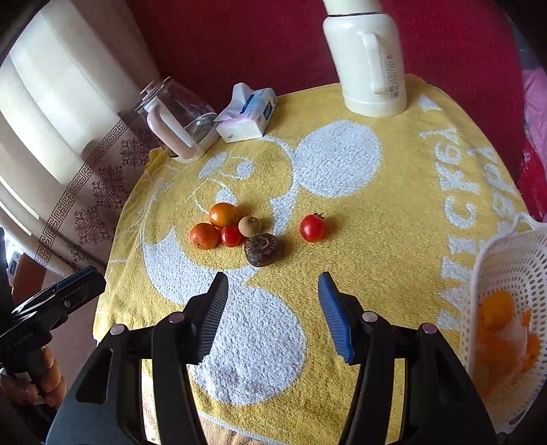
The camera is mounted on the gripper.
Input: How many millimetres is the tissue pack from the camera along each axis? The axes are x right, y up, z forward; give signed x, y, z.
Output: [-46, 194, 352]
